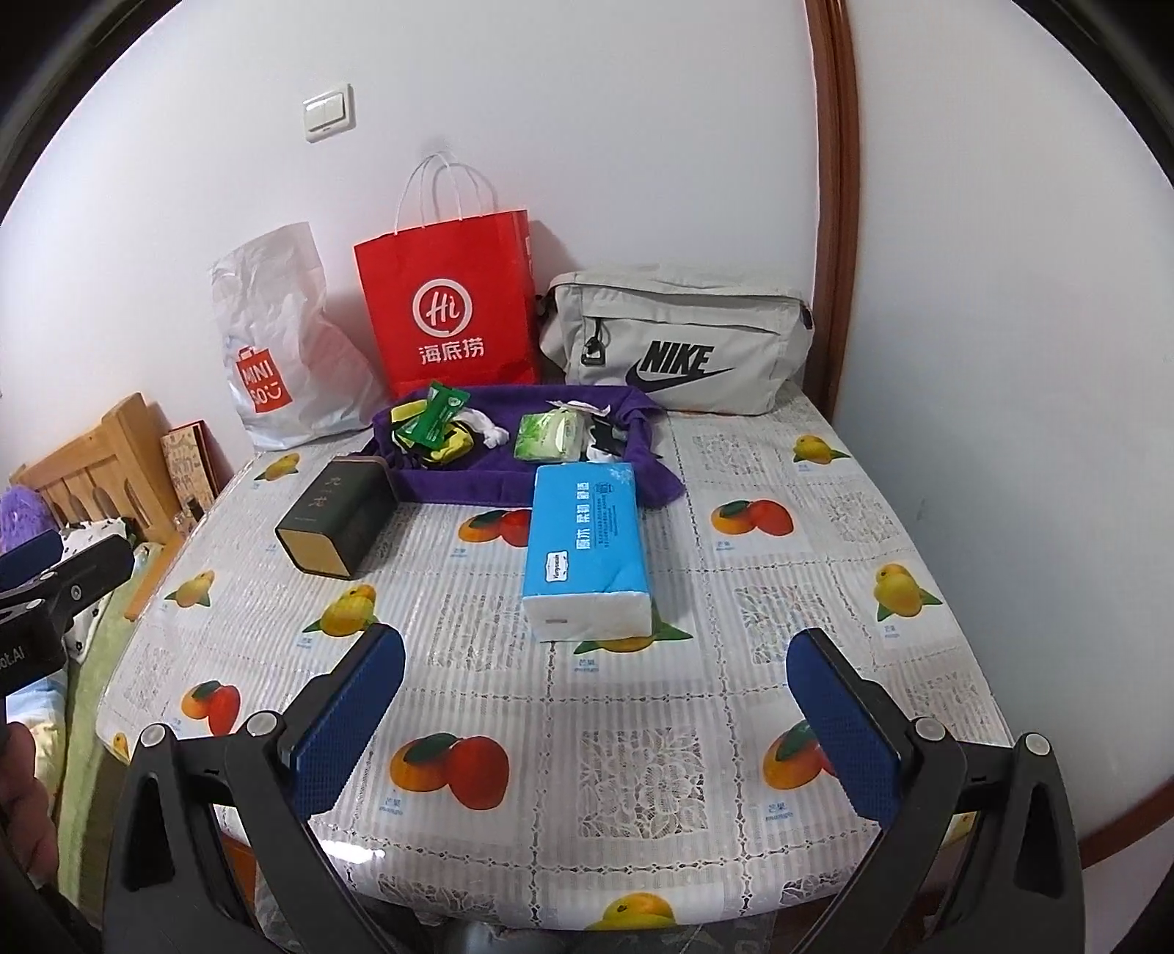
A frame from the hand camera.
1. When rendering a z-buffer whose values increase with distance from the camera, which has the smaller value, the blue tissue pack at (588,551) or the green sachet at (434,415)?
The blue tissue pack.
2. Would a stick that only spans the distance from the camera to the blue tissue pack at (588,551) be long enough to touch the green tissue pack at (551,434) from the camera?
No.
